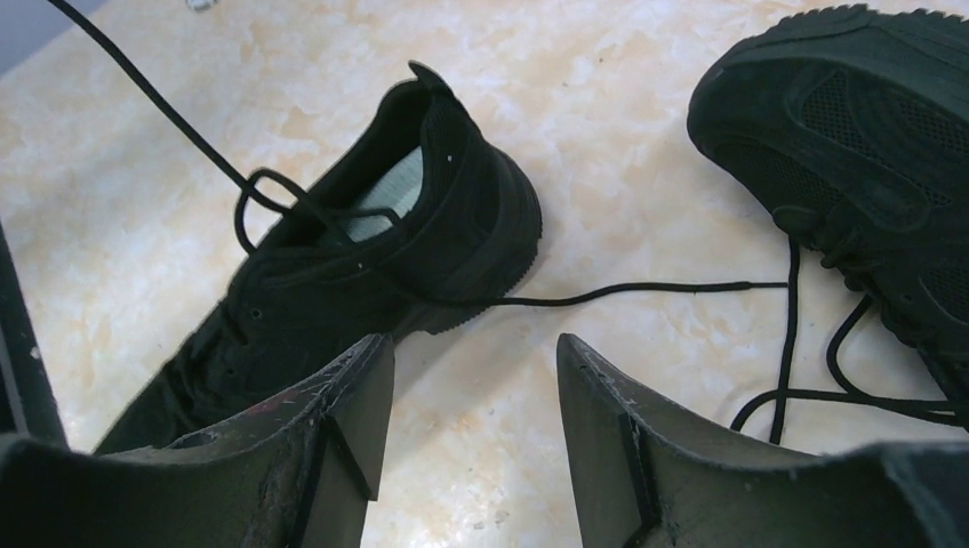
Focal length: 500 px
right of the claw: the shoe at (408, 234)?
No.
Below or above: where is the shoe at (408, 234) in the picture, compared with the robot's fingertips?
Above.
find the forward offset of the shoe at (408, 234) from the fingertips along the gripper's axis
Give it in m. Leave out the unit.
0.071
